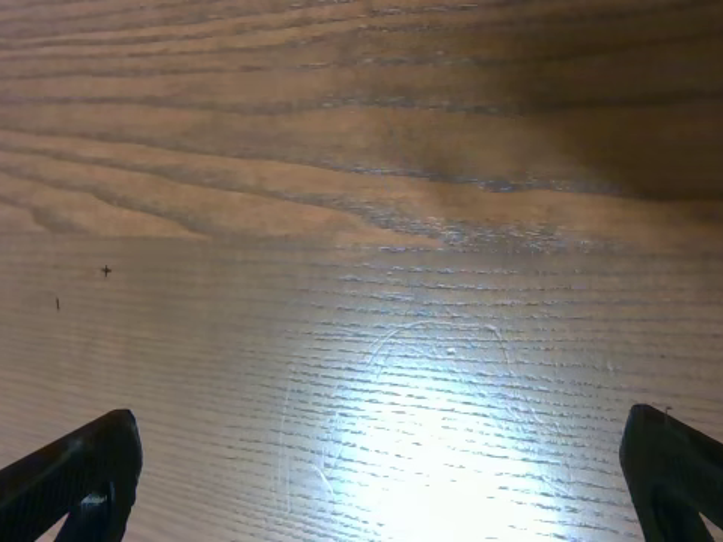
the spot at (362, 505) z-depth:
0.20m
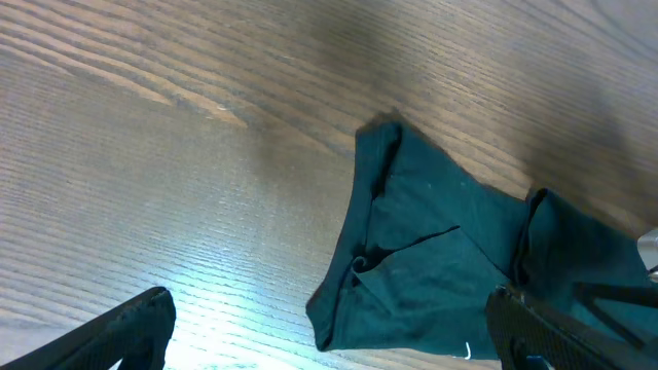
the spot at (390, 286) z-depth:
0.29m
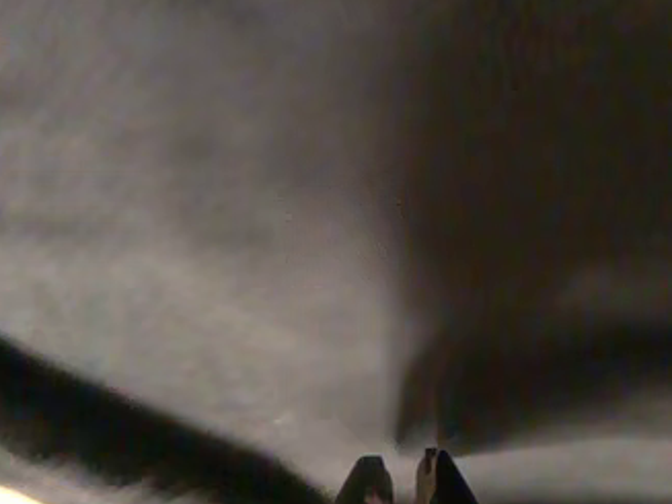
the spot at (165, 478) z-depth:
0.13m
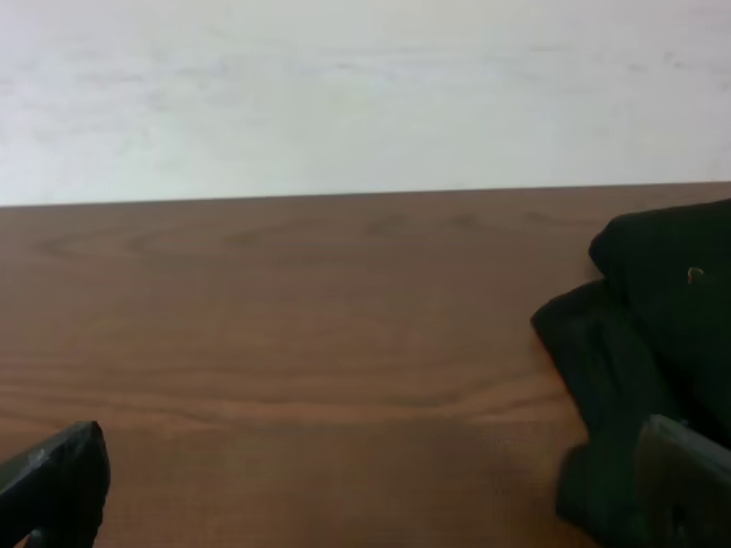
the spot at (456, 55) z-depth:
0.54m
